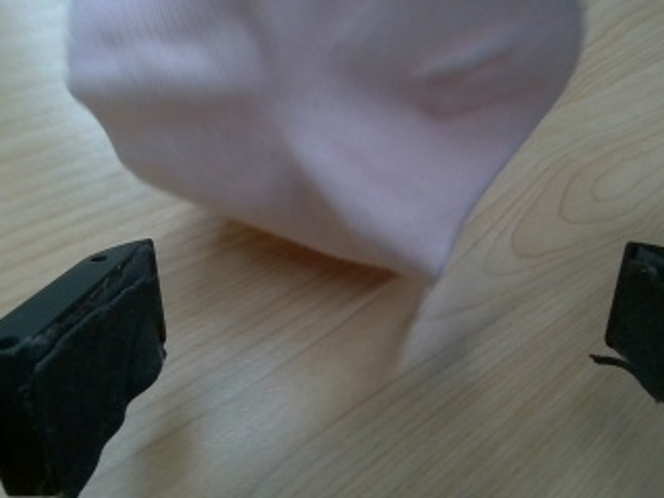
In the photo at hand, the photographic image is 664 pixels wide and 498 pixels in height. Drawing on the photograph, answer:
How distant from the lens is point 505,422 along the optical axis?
11.7cm

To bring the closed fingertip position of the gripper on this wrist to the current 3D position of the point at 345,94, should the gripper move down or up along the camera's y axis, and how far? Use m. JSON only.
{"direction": "up", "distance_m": 0.034}

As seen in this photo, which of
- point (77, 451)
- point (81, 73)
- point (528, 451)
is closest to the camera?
point (77, 451)

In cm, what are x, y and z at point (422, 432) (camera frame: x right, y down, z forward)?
(2.3, 4.6, 11.3)

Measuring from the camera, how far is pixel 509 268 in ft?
0.49

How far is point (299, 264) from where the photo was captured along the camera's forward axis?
140 mm

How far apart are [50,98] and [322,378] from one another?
149 mm

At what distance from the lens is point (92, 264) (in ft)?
0.25

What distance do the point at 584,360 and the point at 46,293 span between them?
136 mm

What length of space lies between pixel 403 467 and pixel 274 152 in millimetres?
80

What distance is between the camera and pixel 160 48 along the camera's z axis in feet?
0.29

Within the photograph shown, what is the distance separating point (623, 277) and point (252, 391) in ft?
0.28

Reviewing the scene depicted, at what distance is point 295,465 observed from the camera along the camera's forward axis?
10.5 cm

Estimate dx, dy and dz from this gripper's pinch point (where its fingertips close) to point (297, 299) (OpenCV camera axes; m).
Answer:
(-0.021, 0.013, 0.021)

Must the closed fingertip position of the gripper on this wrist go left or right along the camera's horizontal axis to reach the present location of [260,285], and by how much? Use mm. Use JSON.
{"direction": "left", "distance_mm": 33}

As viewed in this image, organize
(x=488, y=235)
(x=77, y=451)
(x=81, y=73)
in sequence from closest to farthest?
(x=77, y=451), (x=81, y=73), (x=488, y=235)

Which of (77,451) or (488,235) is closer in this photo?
(77,451)

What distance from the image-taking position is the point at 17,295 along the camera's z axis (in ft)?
0.40

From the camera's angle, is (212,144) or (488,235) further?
(488,235)

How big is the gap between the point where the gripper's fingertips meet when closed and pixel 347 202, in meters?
0.02

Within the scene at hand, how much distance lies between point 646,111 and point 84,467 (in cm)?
27.2

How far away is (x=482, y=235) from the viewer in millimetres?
157

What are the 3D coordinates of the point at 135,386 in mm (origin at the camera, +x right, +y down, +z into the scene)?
(-34, 24, 79)

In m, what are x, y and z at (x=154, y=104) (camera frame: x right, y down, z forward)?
(-0.037, -0.030, 0.094)

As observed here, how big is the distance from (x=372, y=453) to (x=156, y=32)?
4.09 inches

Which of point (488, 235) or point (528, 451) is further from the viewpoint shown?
point (488, 235)

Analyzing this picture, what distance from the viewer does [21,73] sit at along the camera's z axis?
179 millimetres
